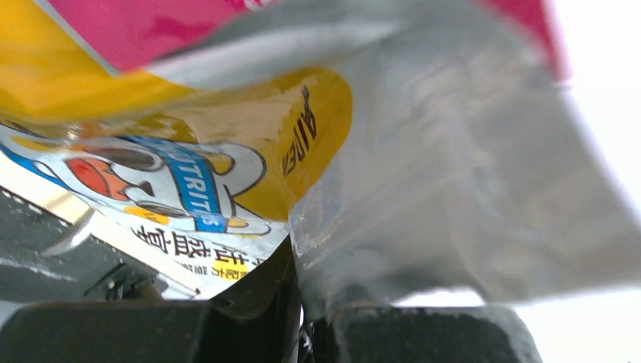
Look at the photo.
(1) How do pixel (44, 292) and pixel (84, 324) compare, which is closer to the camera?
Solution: Pixel (84, 324).
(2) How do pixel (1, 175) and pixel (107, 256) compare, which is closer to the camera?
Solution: Pixel (1, 175).
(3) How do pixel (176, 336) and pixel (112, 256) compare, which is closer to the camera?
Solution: Pixel (176, 336).
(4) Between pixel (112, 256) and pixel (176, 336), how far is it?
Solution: 55.7 centimetres.
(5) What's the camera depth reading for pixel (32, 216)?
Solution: 33.6 centimetres.
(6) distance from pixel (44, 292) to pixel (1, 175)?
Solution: 21.8 centimetres.
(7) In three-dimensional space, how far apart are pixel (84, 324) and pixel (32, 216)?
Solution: 41.6 centimetres.
